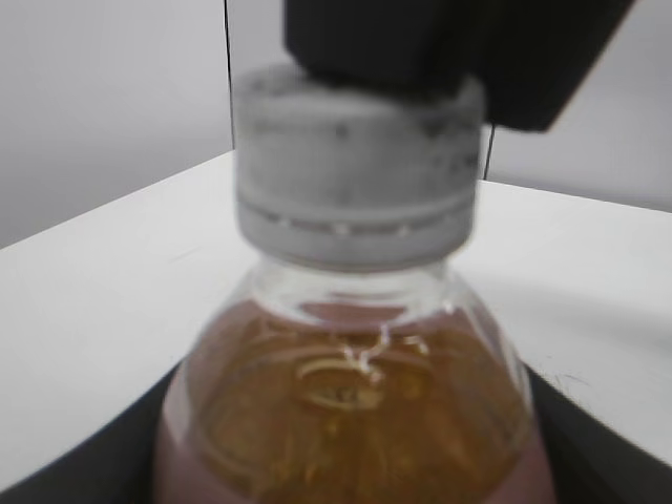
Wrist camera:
Tell me the distance between the camera and pixel <575, 163>. A rough figure will do. Spell it out.
Answer: Sixty centimetres.
At what distance from the camera does pixel <192, 209> appear? A rough figure will do. Spell it out.
Answer: Fifty-three centimetres.
How much more remote from the camera is pixel <620, 294> than pixel <90, 340>? A rough figure will do. Spell it out.
Answer: Seven centimetres.
Distance of pixel <4, 394> relative to pixel <620, 294>? A rough figure will do. Spell it out.
Answer: Forty-three centimetres.
As seen in the photo, which lies farther from the camera: pixel <4, 394> or pixel <14, 91>?
Answer: Pixel <14, 91>.
What is the direct line distance between pixel <14, 91> and pixel <192, 209>? A rough figure will do. Spell it out.
Answer: Twenty centimetres.
Depth estimate for pixel <228, 273>, please. A rough figure will do. Spell it out.
Answer: Forty-two centimetres.
